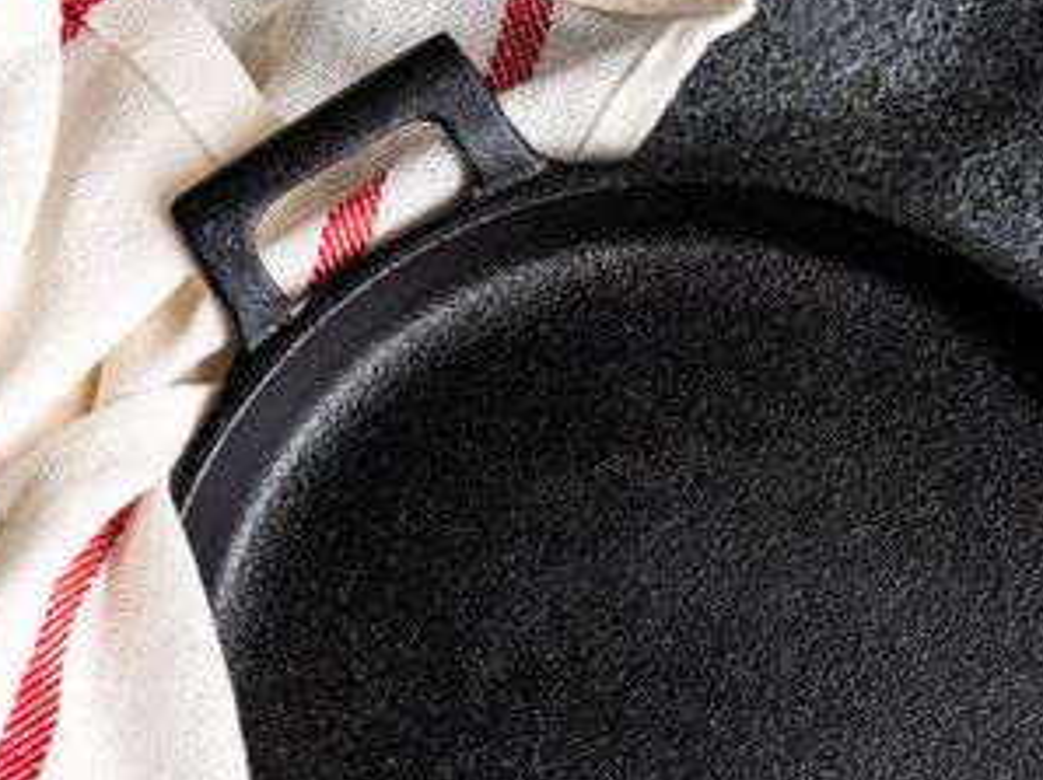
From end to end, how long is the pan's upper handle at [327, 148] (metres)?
Somewhere around 0.074 metres.
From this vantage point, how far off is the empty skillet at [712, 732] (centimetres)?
The empty skillet at [712, 732] sits about 76.2 centimetres away.
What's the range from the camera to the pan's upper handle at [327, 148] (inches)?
Estimated at 27.5 inches.
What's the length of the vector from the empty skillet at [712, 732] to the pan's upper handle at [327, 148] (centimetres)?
Around 17.0 centimetres.
